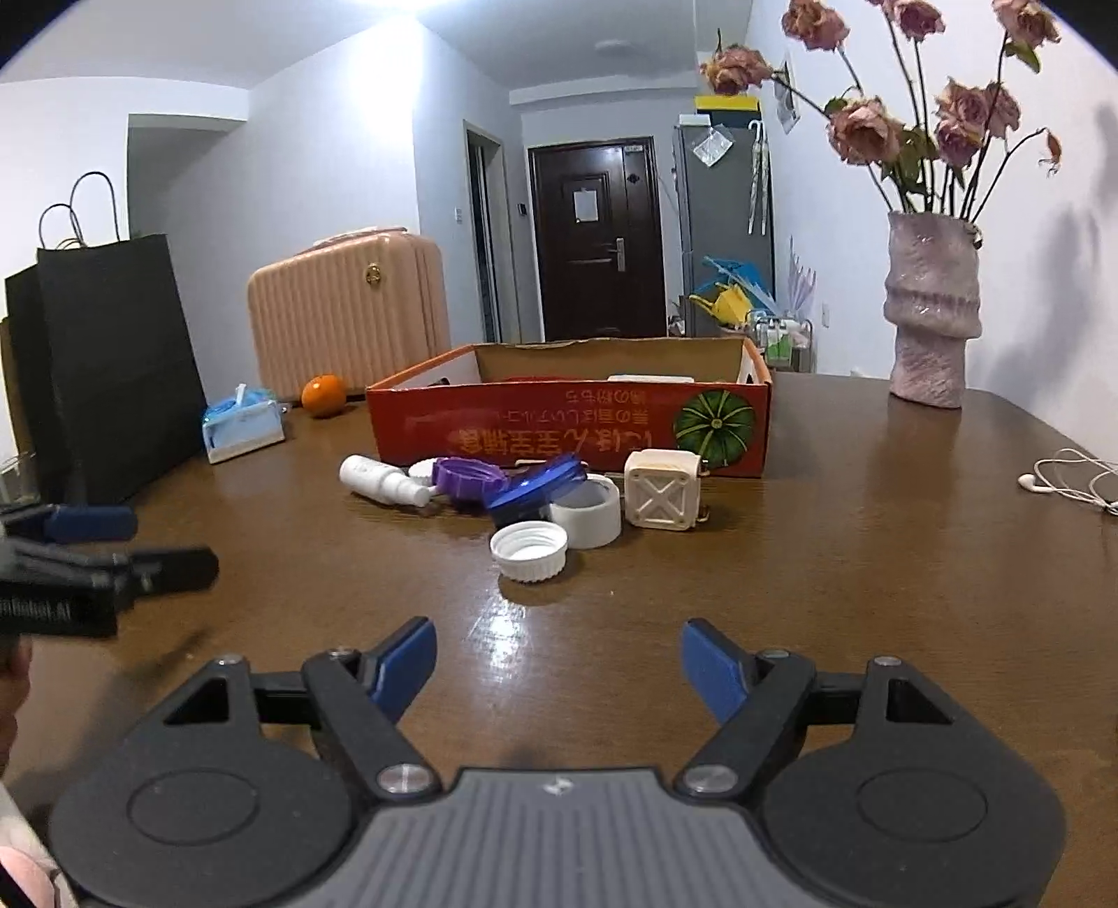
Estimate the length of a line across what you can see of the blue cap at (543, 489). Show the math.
Physical size ≈ 6.2 cm
Edge pixels: (493, 520), (582, 467)
Size in the image = √((582 − 493)² + (520 − 467)²) = 104 px
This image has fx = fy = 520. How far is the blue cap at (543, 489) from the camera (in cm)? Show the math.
Depth = focal length × physical size / size in the image = 520 × 6.2 / 104 = 31.0 cm
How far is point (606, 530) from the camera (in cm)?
29.5
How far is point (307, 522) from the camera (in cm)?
36.0
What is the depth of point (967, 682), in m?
0.16
